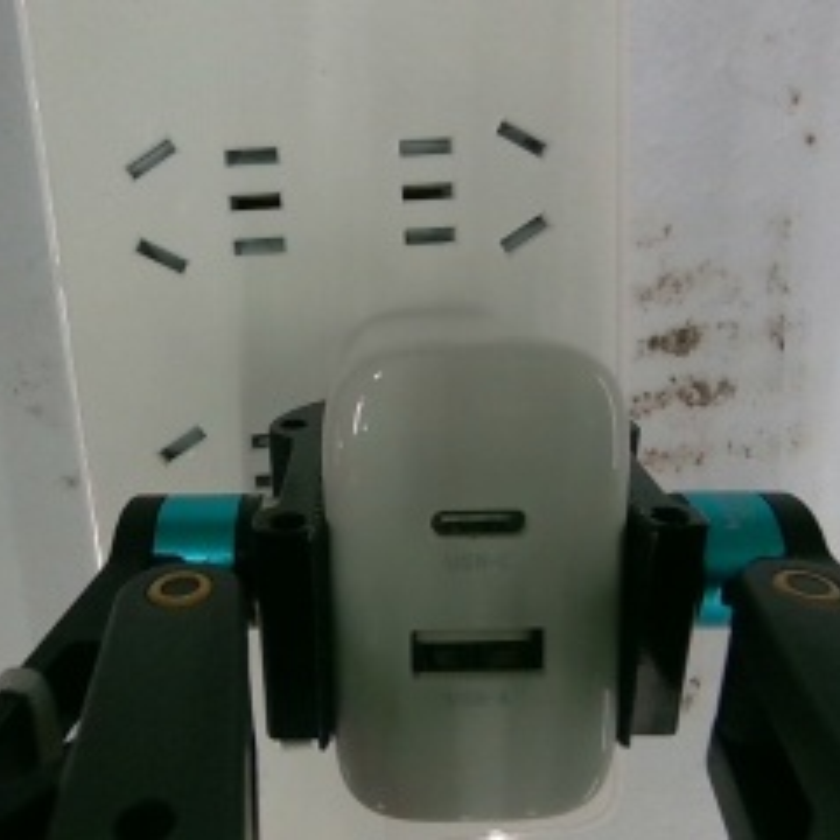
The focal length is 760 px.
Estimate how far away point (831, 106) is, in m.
0.142
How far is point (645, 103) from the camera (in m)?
0.139
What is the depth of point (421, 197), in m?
0.112
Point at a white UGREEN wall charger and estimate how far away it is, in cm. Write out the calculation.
Position in the image: (477, 456)
Endpoints: (334, 577), (614, 577)
Span in the image = 614 - 334 = 280 px
True span ≈ 2.9 cm
Distance from the camera = focal length × true span / span in the image = 760 × 2.9 / 280 = 7.9 cm
